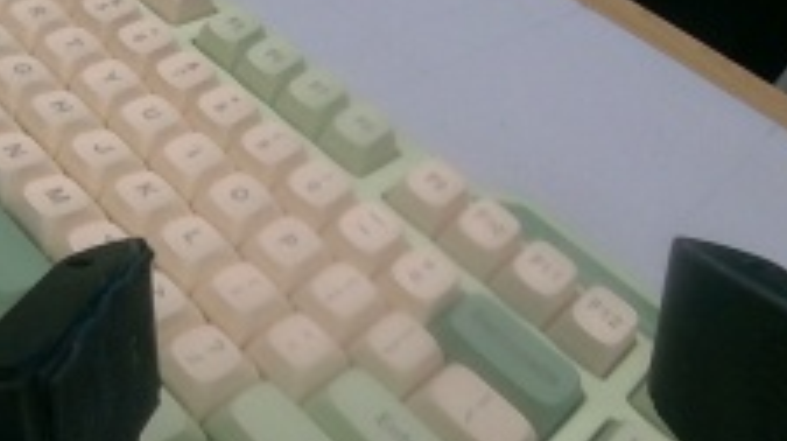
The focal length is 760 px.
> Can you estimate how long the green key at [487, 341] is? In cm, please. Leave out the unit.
3.5
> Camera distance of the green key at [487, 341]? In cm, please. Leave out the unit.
17.9
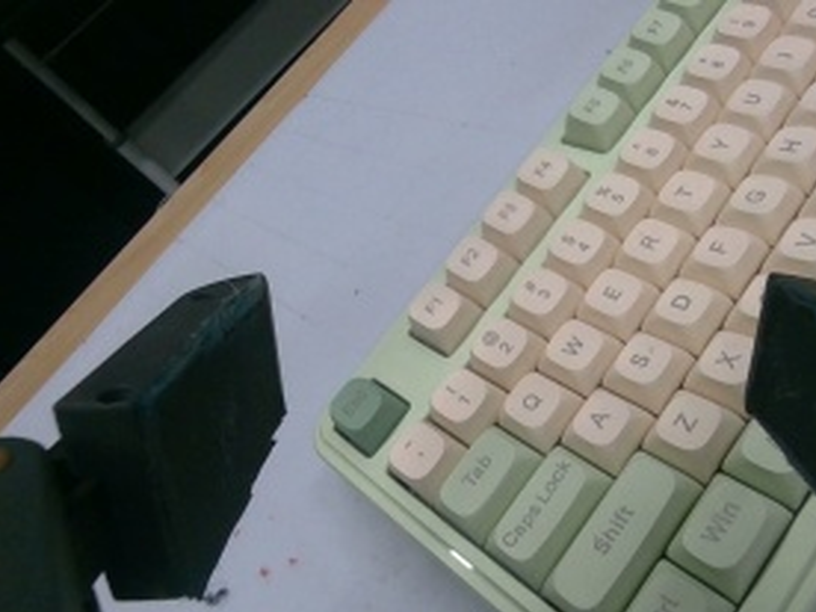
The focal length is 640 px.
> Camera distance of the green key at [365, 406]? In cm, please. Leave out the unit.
18.7
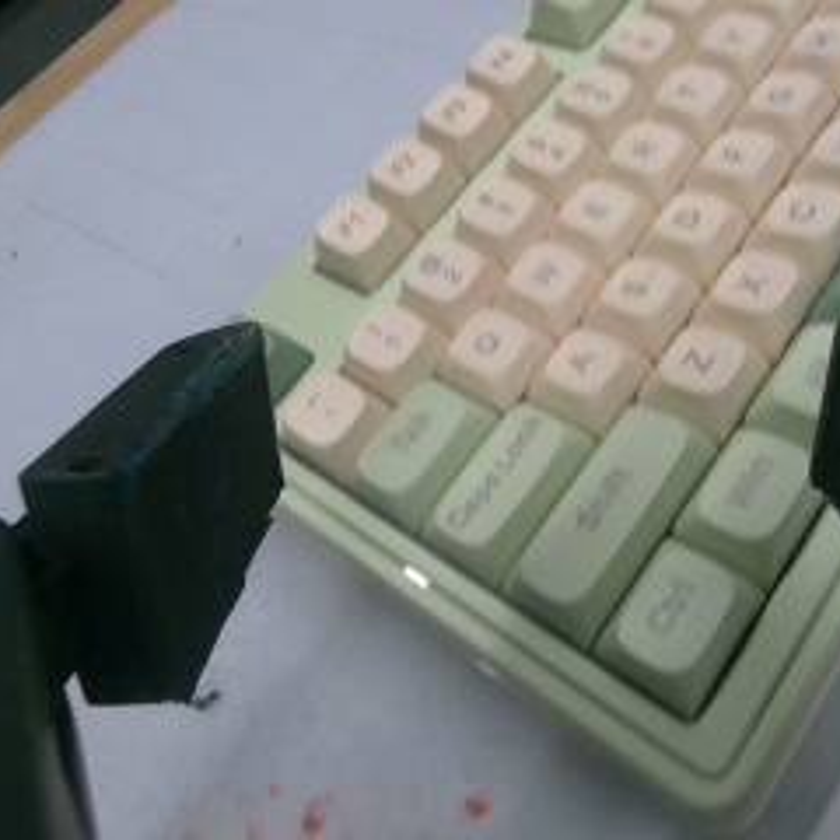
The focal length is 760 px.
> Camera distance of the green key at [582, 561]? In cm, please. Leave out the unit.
11.9
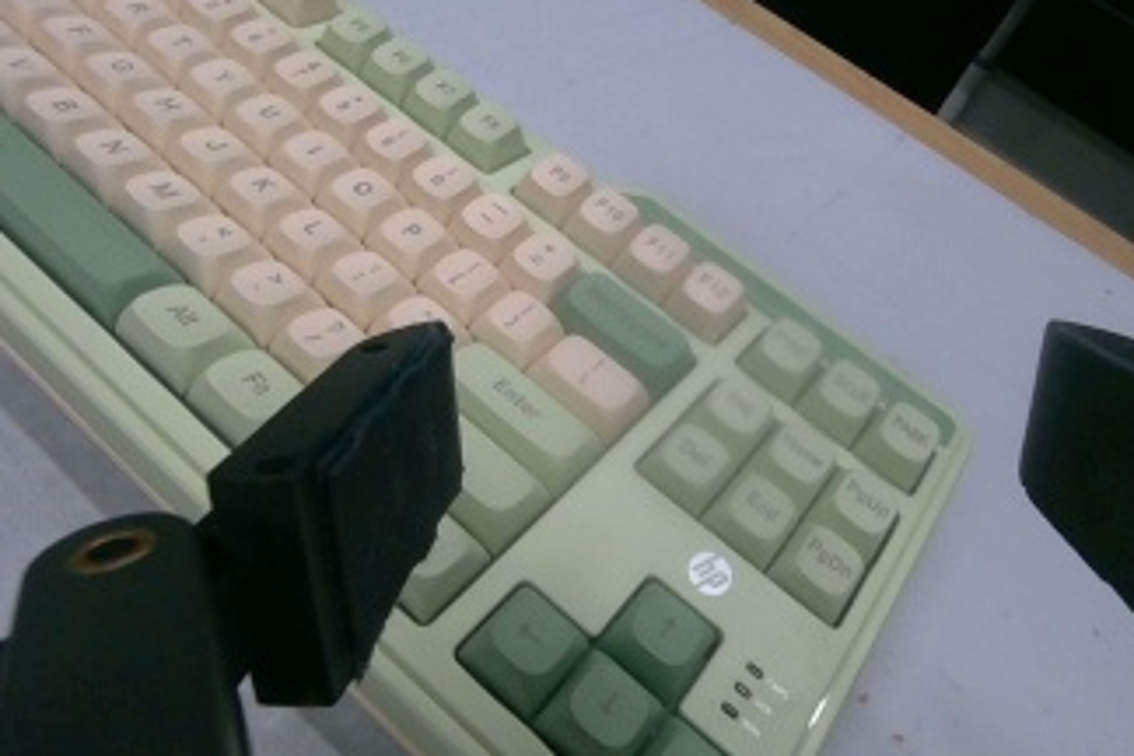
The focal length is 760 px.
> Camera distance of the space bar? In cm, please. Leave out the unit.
16.9
